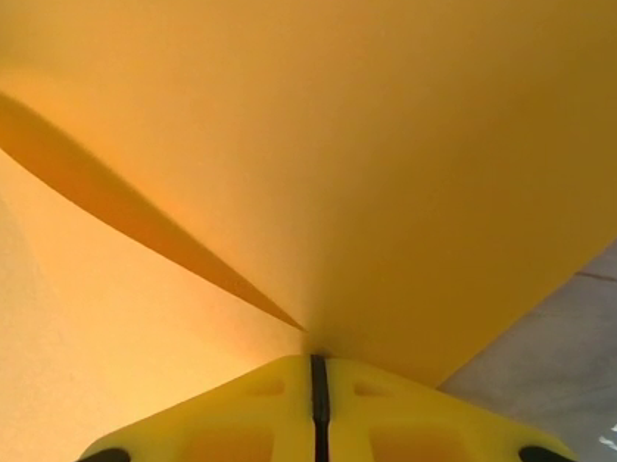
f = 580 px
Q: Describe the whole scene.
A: A folded or curled orange-yellow sheet, which looks like paper, fills most of the view, with a paler, brightly lit area at the lower left. The yellow fingers of a gripper sit at the bottom edge, close to where the sheet folds. A grey surface with a dark line across it shows at the lower right.
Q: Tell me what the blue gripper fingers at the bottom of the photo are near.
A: The gripper fingers are yellow, not blue, and they are right by a fold in an orange-yellow sheet.
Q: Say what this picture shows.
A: It shows a close-up of a folded orange-yellow sheet above the yellow fingers of a gripper, with a bit of grey surface visible to the right.
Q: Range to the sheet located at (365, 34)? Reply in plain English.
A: Measured from the camera, the sheet located at (365, 34) is 0.062 m away.
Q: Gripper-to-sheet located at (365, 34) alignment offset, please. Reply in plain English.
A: The lateral and vertical move bringing the gripper in line with the sheet located at (365, 34) is 0.004 m to the right and 0.058 m up.
